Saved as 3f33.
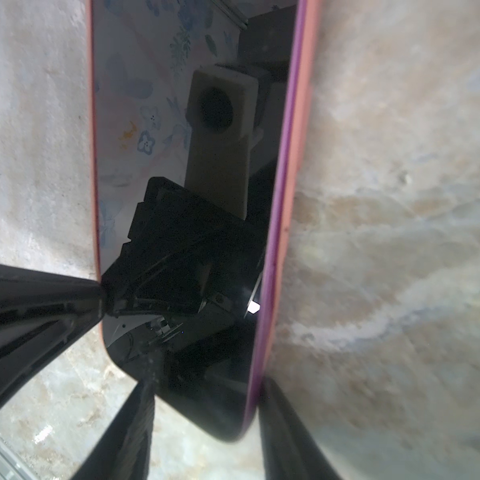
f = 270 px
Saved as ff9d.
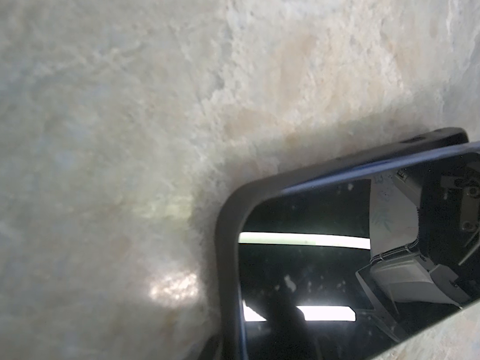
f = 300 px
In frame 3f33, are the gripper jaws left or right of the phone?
right
